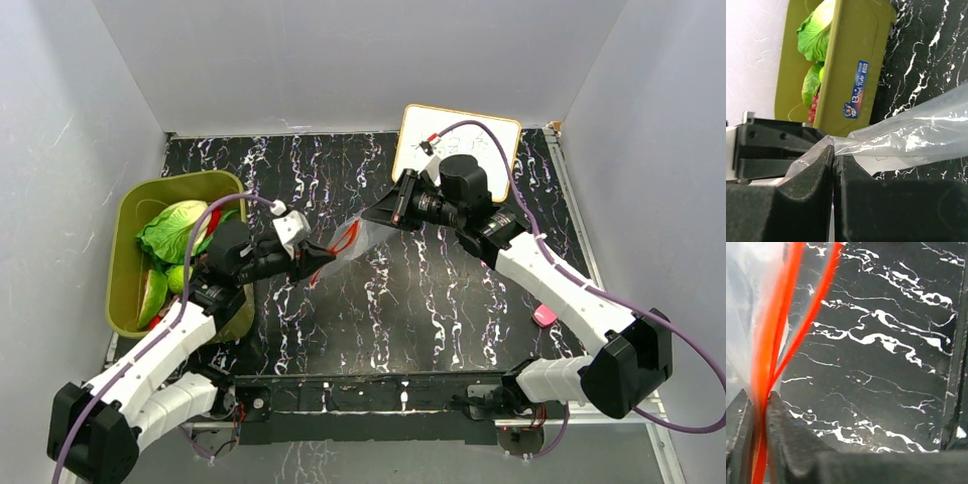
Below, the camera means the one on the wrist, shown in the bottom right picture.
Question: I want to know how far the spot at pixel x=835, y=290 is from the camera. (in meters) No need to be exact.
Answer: 0.47 meters

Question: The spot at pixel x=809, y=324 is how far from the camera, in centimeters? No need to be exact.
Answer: 43 centimeters

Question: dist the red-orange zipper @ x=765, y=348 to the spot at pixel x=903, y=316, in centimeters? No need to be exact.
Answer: 40 centimeters

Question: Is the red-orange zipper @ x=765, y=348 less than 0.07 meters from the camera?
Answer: no

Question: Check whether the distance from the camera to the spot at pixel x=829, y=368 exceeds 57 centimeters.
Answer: no

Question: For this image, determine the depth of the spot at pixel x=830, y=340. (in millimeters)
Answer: 425 millimeters

